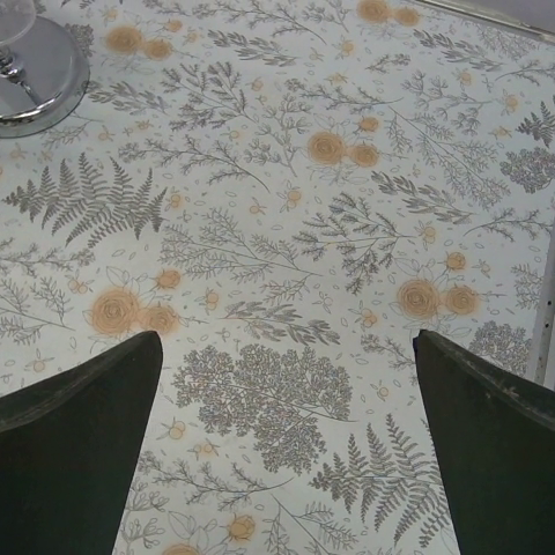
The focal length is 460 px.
Q: how far forward must the claw go to be level with the floral cloth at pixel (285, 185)
[inches] Leave out the unit.
A: 11.3
Q: how much do we shift the wrist sideways to center the fingers on the floral cloth
[inches] Leave out the unit. Positive means right.
A: -0.3
